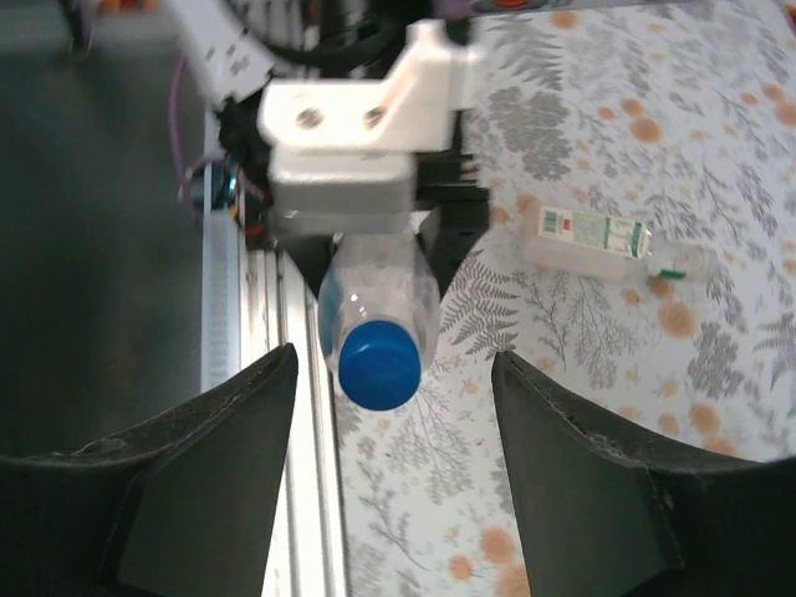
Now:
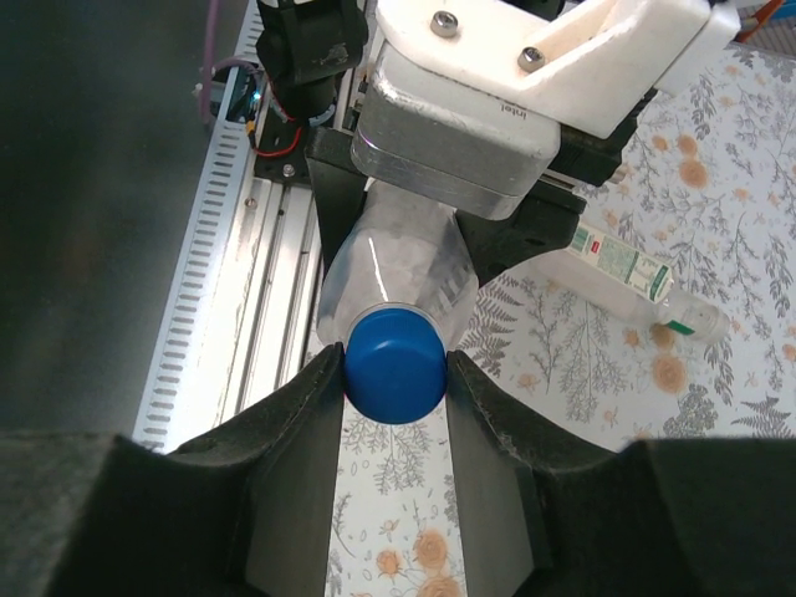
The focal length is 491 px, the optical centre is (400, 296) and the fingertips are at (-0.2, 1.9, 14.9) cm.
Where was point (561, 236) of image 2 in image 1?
[481, 222]
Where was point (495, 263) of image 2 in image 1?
[451, 260]
